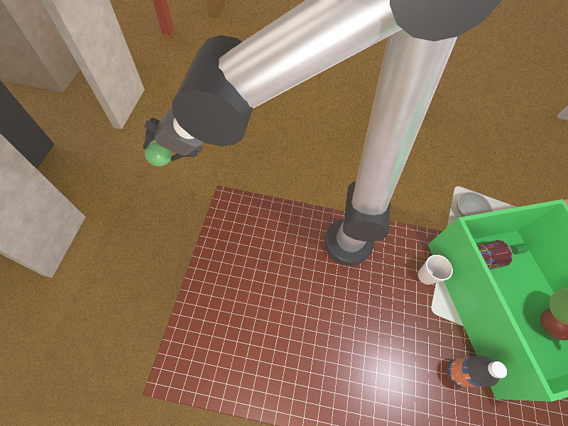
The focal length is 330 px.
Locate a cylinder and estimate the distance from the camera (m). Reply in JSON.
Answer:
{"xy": [519, 248], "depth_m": 0.939}

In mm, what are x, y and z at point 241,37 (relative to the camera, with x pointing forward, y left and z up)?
(2606, 338, 1382)

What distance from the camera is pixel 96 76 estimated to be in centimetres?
177.0

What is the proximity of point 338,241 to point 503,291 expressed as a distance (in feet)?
1.54

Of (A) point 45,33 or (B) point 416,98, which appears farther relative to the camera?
(A) point 45,33

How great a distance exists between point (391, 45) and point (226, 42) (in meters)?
0.21

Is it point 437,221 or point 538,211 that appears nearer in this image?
point 538,211

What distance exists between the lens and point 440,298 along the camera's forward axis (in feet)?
2.91

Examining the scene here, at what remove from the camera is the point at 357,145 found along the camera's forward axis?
85.02 inches

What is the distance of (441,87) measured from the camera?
2.47 m

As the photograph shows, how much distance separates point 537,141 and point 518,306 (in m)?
1.92

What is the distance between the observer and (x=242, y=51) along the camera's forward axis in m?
0.41

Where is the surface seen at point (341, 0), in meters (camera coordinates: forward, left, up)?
(0.344, -0.060, 0.220)

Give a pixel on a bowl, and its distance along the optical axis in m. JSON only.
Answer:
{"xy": [472, 204], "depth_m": 1.028}

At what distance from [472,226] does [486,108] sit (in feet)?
6.48

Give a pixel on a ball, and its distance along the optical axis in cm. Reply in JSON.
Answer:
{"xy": [157, 154], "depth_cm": 70.9}

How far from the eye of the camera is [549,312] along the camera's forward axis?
0.83m

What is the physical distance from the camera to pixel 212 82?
411mm

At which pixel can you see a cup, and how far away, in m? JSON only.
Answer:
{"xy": [437, 269], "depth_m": 0.901}

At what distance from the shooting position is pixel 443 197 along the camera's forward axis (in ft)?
6.60

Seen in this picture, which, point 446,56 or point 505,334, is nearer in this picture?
point 446,56
